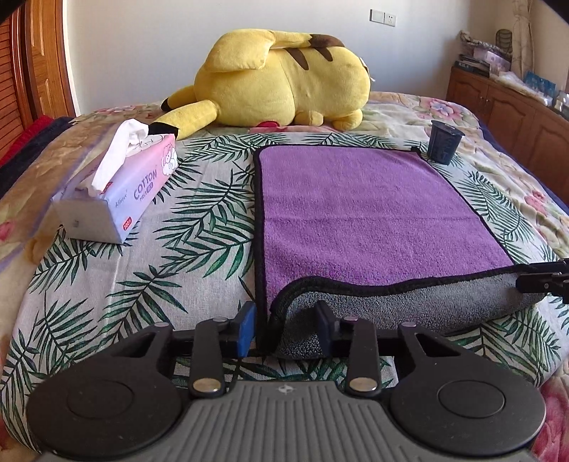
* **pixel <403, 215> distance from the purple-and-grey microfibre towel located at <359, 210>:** 51 mm.
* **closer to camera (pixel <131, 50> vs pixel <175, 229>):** Pixel <175, 229>.
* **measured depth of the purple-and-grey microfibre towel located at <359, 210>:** 269 mm.
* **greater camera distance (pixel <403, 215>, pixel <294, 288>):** Pixel <403, 215>.
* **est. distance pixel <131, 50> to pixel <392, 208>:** 1634 mm.
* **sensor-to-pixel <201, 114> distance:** 425 mm.
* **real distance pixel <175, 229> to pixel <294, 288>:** 150 mm.
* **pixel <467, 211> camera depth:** 289 mm.
